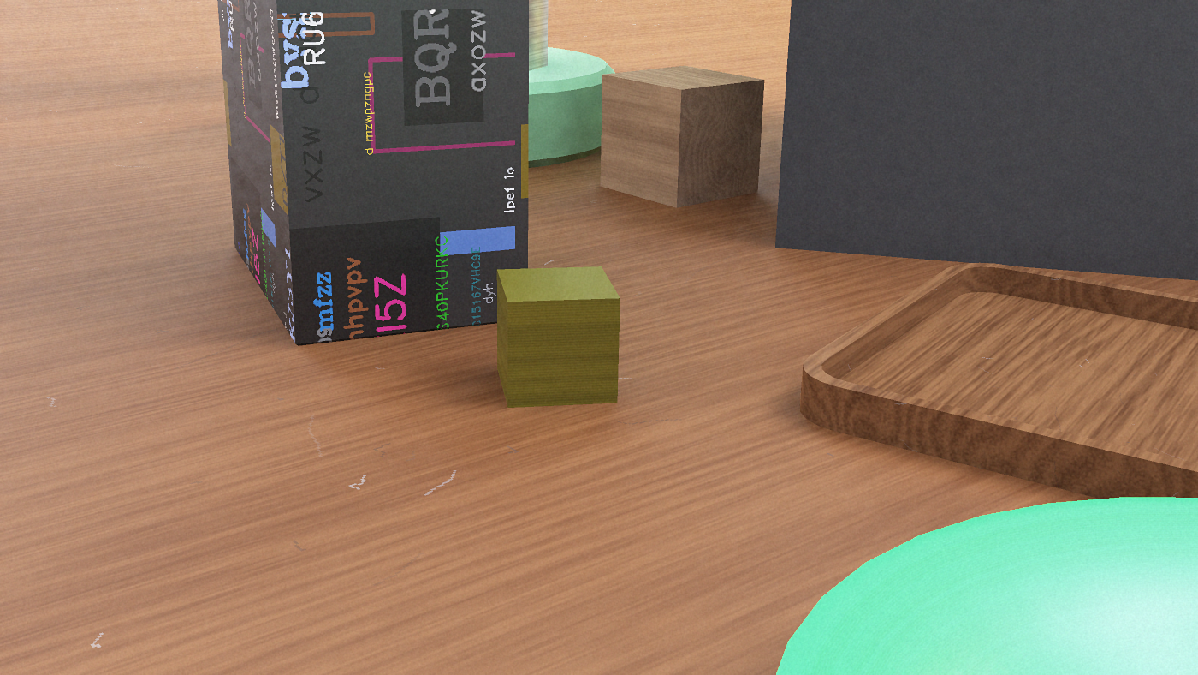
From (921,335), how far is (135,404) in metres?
0.199

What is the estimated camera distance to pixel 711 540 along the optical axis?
0.257m

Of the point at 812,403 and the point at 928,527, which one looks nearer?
the point at 928,527

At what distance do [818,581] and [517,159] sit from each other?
0.526 feet

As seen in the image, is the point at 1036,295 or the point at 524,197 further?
the point at 1036,295

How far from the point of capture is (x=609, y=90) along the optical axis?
51.9 centimetres

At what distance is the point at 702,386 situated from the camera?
13.08 inches

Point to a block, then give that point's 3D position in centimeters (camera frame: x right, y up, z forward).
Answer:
(557, 337), at (-1.0, 0.0, 31.3)

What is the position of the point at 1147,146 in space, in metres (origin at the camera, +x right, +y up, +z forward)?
(0.169, 0.058, 0.418)

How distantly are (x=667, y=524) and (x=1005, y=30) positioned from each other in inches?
9.05

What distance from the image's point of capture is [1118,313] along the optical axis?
0.382m

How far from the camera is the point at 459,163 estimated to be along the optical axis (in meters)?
0.355

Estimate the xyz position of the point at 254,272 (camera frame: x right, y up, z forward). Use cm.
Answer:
(-10.2, 1.9, 40.5)

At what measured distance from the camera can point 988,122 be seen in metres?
0.426

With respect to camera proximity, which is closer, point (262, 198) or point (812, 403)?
point (812, 403)

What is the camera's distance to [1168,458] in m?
0.271

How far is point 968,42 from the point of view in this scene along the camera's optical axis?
0.420 m

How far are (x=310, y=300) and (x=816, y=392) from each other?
132mm
